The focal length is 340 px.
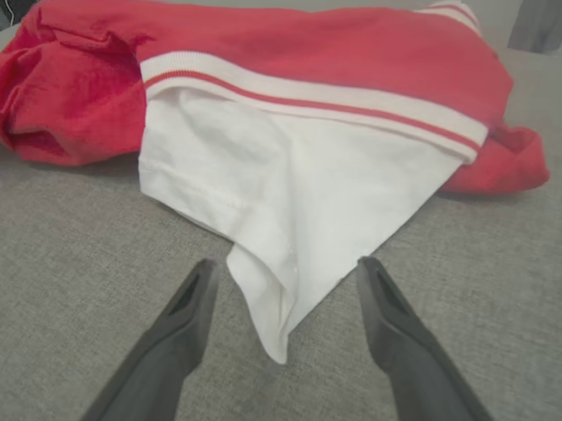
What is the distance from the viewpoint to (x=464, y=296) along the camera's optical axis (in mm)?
123

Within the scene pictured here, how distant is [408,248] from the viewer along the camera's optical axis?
0.139 m

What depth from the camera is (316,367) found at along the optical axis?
11.3cm

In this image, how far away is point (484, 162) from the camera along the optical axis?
0.138 m

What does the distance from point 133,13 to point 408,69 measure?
12.8 centimetres

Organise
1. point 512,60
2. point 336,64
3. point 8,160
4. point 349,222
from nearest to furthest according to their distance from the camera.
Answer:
point 349,222, point 336,64, point 8,160, point 512,60

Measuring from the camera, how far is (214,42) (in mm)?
159

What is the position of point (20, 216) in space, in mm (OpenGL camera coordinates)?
(-140, -3, -183)

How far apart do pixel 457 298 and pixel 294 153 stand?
85 millimetres

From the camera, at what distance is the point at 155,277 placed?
145 mm

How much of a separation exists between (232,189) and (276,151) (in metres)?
0.025

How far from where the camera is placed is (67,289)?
5.84 inches

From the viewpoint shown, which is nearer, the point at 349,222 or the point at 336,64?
the point at 349,222

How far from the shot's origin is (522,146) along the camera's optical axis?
136mm

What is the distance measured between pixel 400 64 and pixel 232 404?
0.518 feet

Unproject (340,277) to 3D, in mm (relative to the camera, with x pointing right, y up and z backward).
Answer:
(23, -26, -133)

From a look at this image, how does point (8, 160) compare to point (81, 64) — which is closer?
point (81, 64)

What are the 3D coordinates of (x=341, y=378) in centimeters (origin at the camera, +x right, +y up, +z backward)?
(2.0, -5.6, -11.0)

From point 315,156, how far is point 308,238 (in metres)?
0.037

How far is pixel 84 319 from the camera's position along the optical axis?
5.45 inches

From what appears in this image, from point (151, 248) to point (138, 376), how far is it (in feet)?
0.322

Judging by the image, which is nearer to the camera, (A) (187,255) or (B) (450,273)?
(B) (450,273)

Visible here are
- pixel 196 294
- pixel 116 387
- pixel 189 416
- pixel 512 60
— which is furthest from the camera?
pixel 512 60
